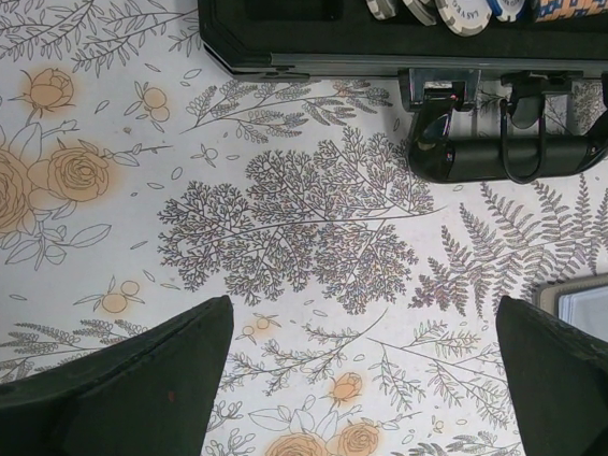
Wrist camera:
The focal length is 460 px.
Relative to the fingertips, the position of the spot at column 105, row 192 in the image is higher.
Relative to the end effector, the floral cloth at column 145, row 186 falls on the left.
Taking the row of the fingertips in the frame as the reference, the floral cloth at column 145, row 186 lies above it.
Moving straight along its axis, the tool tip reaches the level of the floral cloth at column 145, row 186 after 3.6 inches.
